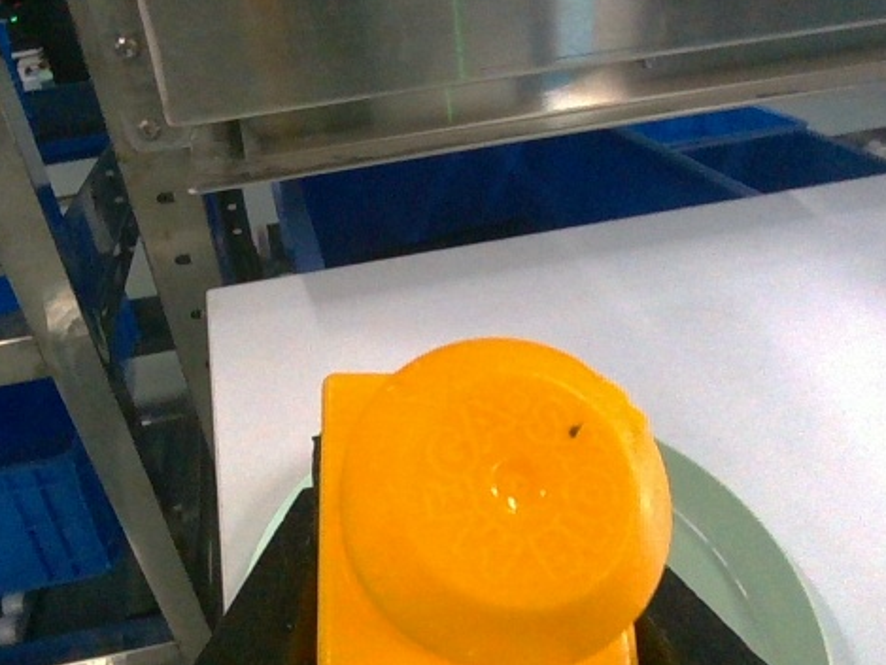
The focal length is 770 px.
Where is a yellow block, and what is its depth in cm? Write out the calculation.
Position in the image: (497, 503)
Edges: (320, 562), (662, 562)
Apparent size = 662 − 320 = 342 px
Actual size ≈ 3.1 cm
Distance = focal length × actual size ÷ apparent size = 770 × 3.1 ÷ 342 = 7.0 cm
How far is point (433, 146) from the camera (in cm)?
38.3
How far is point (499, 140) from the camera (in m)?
0.386
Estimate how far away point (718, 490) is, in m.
0.277
